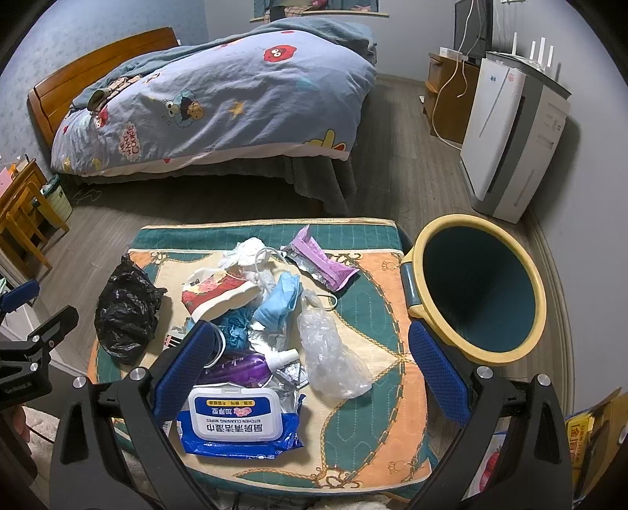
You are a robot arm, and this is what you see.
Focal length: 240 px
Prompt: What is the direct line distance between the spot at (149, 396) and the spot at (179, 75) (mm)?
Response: 795 mm

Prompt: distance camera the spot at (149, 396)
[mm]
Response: 55 mm

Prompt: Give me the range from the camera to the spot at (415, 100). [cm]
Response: 162.3 cm

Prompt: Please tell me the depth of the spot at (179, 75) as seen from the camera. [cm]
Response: 48.3 cm

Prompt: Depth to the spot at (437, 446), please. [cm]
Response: 34.1 cm

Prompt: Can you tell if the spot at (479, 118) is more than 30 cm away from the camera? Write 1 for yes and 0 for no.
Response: 1

